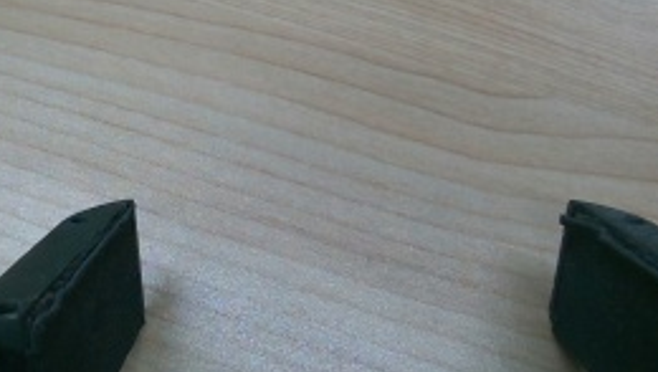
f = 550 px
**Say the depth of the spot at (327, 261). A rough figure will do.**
It's about 4 inches away.

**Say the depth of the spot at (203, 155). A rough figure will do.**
It's about 5 inches away.

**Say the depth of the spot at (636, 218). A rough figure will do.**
It's about 3 inches away.

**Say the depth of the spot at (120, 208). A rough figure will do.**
It's about 3 inches away.

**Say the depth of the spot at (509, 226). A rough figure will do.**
It's about 4 inches away.

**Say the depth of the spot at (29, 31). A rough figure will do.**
It's about 5 inches away.

